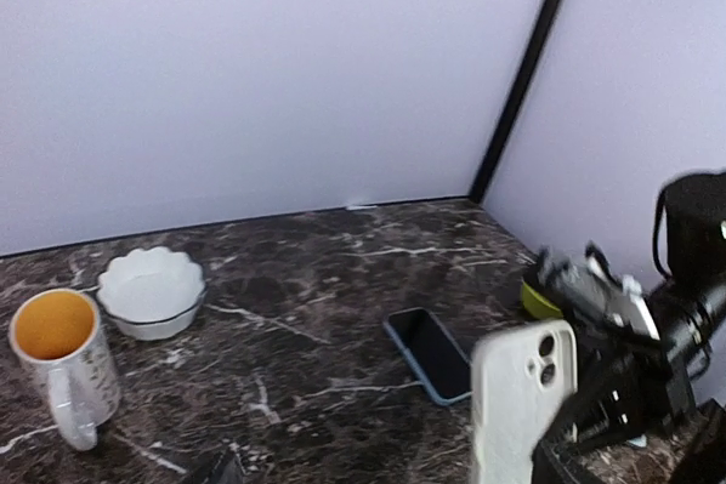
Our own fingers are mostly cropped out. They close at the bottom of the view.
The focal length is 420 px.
**Question:** Do you need to move left to be aligned with the mug?
**Answer:** yes

**Question:** Looking down the gripper's axis, how far ahead of the tips is the mug? Use millimeters. Use a full sentence.
**Answer:** Ignoring sideways offset, the mug is ahead of the fingertips along the approach axis by 191 millimetres.

